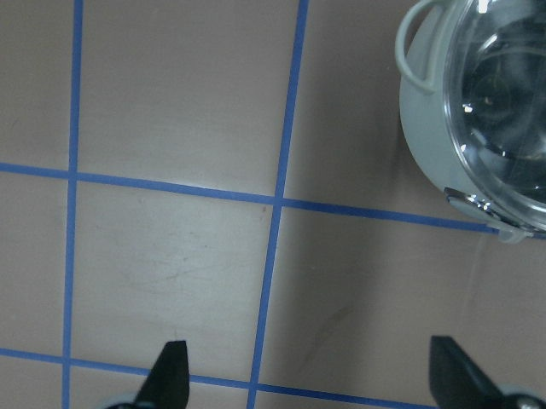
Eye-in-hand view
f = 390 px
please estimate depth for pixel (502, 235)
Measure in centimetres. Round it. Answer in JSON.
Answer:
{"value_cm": 36}
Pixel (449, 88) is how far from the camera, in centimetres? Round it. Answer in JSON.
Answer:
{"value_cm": 30}
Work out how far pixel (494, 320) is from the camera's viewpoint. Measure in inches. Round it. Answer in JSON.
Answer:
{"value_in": 19}
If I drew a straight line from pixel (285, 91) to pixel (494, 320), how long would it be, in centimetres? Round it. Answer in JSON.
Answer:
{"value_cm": 37}
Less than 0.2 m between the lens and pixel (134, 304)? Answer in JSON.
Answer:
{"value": false}
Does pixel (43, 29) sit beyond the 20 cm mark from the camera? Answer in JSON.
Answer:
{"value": true}
